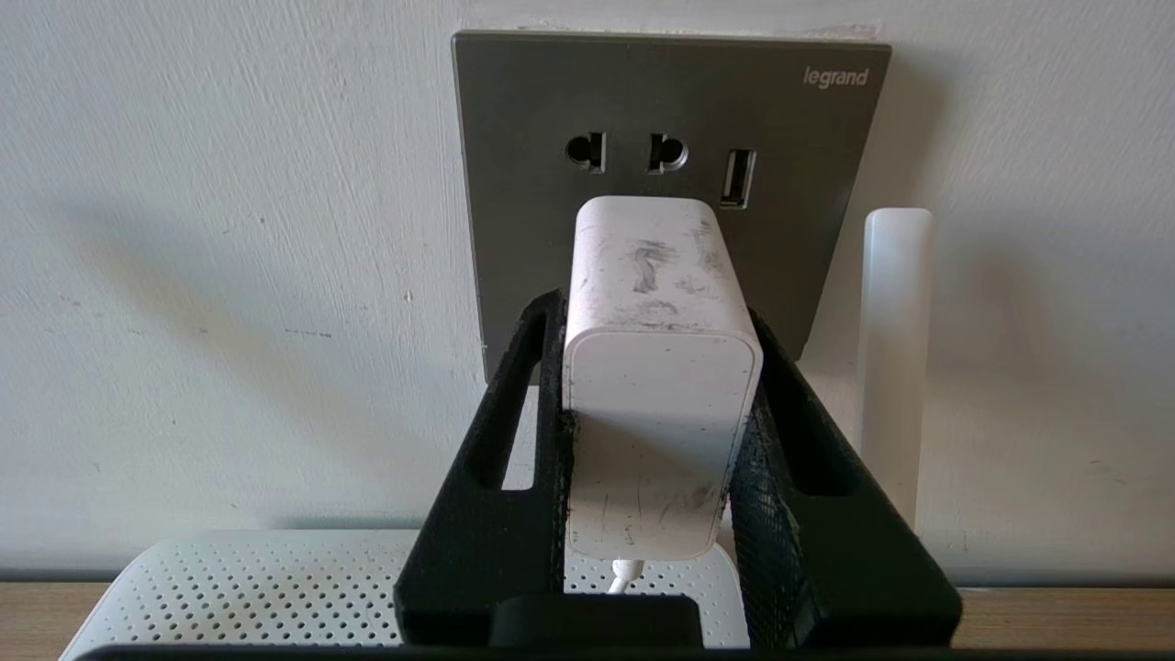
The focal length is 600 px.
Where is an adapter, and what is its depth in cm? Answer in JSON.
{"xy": [656, 366], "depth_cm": 9.4}
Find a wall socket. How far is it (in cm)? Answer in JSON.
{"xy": [670, 101], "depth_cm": 12.7}
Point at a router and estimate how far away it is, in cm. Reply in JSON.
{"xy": [275, 587], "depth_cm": 19.3}
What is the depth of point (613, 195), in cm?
13.9
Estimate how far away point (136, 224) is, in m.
0.153
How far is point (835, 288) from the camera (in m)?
0.163
